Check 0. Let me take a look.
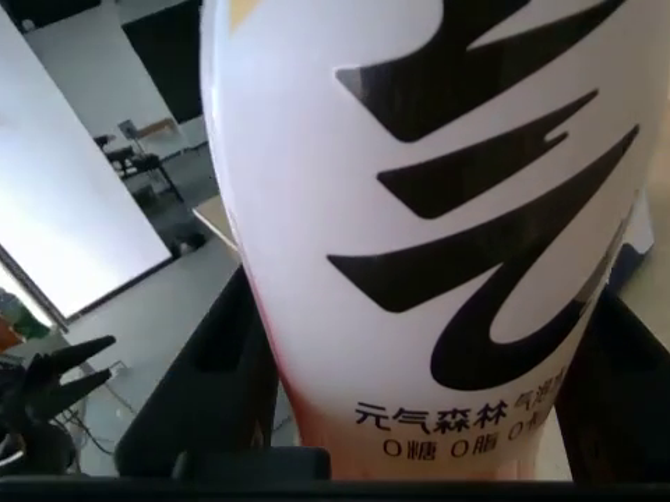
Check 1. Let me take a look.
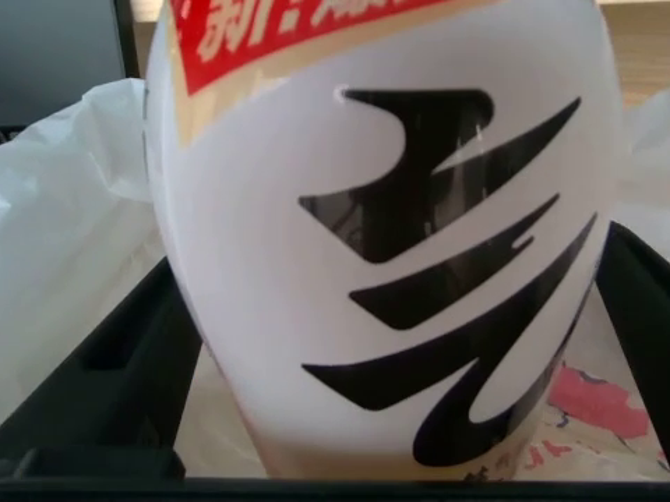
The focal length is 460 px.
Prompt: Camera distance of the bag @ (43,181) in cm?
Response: 9.8

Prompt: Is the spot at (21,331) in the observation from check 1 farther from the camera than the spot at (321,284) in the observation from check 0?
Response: Yes

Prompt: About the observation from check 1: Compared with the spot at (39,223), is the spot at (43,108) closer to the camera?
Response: No

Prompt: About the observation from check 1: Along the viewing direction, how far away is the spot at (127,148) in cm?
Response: 11.1

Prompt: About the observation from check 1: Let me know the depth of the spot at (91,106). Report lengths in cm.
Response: 10.3

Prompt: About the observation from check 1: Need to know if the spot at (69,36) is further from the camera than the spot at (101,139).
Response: Yes

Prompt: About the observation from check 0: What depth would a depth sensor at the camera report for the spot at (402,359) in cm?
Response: 6.8

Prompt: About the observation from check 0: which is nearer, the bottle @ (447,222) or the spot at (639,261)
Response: bottle @ (447,222)

